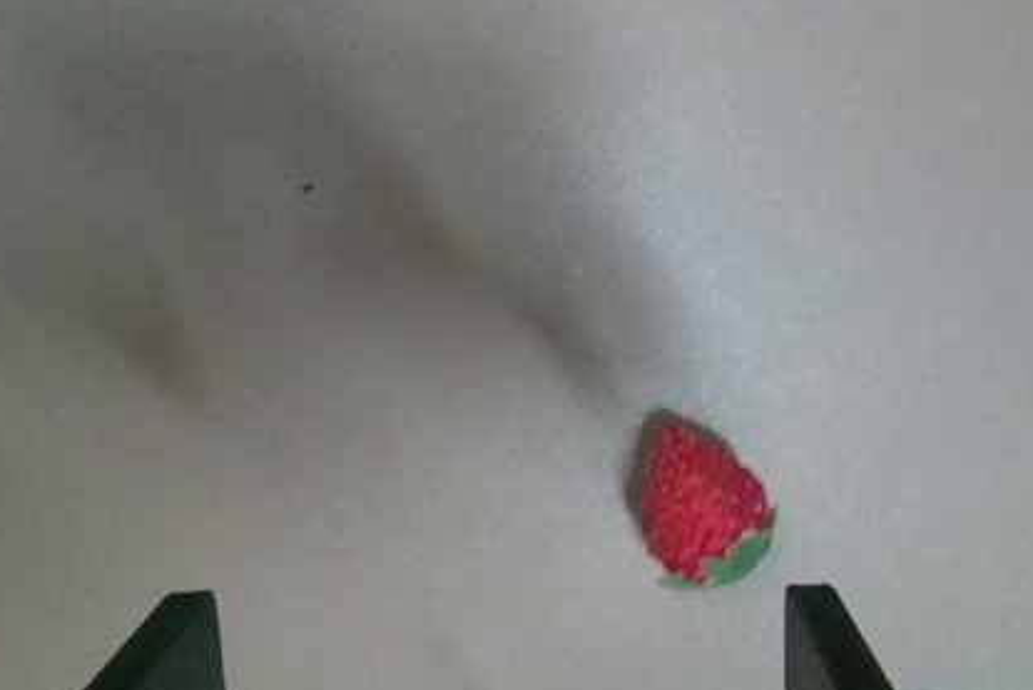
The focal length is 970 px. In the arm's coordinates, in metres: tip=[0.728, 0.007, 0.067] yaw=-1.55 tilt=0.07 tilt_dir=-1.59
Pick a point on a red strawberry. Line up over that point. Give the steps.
Red strawberry: pixel (703, 511)
Spot straight below the gripper: (502, 490)
Error right in the image: about 0.044 m
Error up in the image: about 0.000 m
Image right, in the arm's axes = (cos(yaw), sin(yaw)) = (cos(-1.55), sin(-1.55)) = (0.021, -1.000)
Image up, in the arm's axes = (-sin(yaw), cos(yaw)) = (1.000, 0.021)
Move = error right * image right + error up * image up = 0.044 * (0.021, -1.000) + 0.000 * (1.000, 0.021) = (0.001, -0.044) m
Target = tip + move = (0.728, 0.007) + (0.001, -0.044) = (0.729, -0.037) m
Distance to move = sqrt(0.001^2 + (-0.044)^2) = 0.044 m
Lined up to begin with (within 0.02 m)? 0.044 >= 0.02, so no
